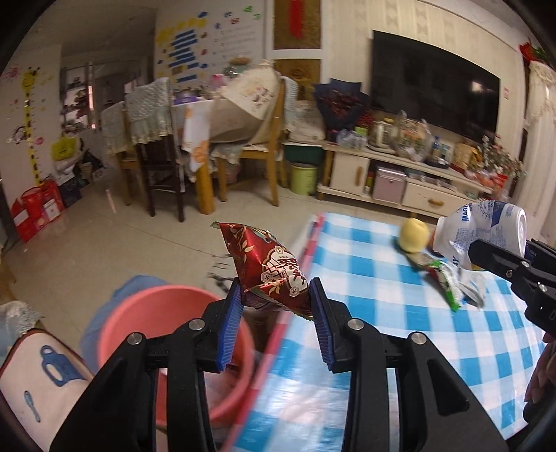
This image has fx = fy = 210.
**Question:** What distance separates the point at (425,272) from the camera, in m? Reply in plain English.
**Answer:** The range from the camera to the point at (425,272) is 0.387 meters.

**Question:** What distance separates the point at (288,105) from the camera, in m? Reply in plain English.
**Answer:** The range from the camera to the point at (288,105) is 1.195 meters.

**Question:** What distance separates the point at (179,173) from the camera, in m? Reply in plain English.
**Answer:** The range from the camera to the point at (179,173) is 1.203 meters.

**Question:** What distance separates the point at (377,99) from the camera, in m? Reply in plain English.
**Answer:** The range from the camera to the point at (377,99) is 1.281 meters.

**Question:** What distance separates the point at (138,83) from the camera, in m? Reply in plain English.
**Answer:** The range from the camera to the point at (138,83) is 2.992 meters.

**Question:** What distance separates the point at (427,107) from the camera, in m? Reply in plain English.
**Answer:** The range from the camera to the point at (427,107) is 1.149 meters.

